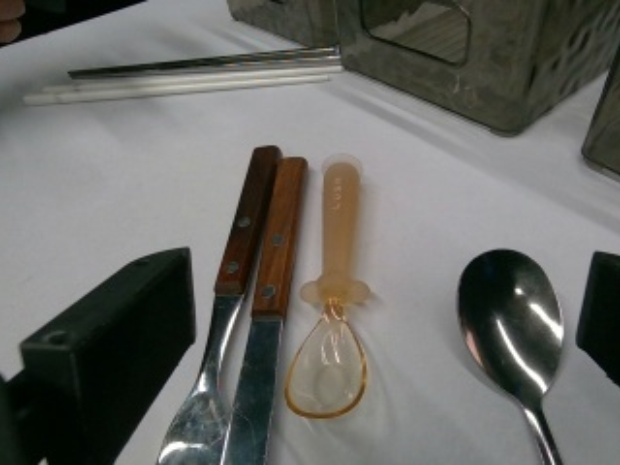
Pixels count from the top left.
The distance from the camera to pixel (x=398, y=268) is seventeen centimetres.
Depth-wise, of pixel (x=175, y=279) and pixel (x=555, y=179), the nearer is pixel (x=175, y=279).
Pixel (x=572, y=177) is at a depth of nineteen centimetres.
By my estimate, pixel (x=456, y=386) is fourteen centimetres from the camera.
Measured from the camera, pixel (x=431, y=128) is twenty-four centimetres away.
The camera's distance to pixel (x=121, y=219) comes out to twenty-three centimetres.
distance from pixel (x=121, y=219) to pixel (x=175, y=279) is roughly seventeen centimetres
